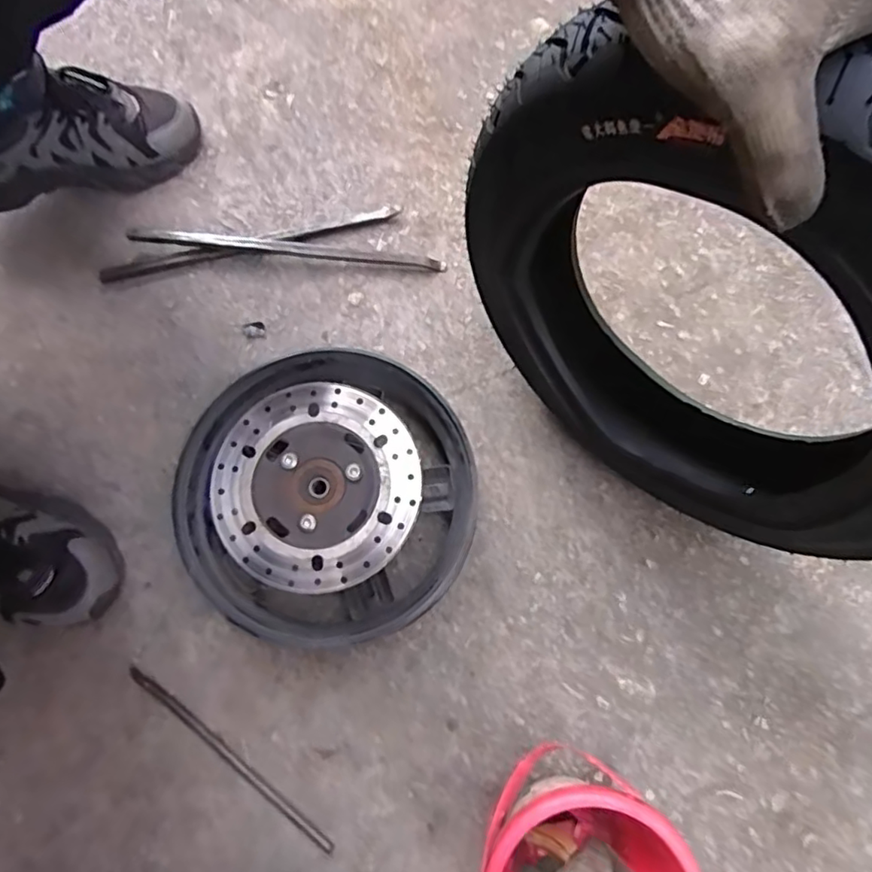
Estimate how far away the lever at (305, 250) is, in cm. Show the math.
Endpoints: (129, 232), (445, 266)
Real span ~ 34.2 cm
Apparent span = sqrt((445 - 129)**2 + (266 - 232)**2) = 318 px
Focal length ~ 590 px
Distance from the camera = focal length * real span / apparent span = 590 * 34.2 / 318 = 63.5 cm
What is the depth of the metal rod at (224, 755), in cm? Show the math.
Endpoints: (129, 666), (333, 850)
Real span ~ 25.1 cm
Apparent span = sqrt((333 - 129)**2 + (850 - 666)**2) = 275 px
Distance from the camera = focal length * real span / apparent span = 590 * 25.1 / 275 = 53.9 cm
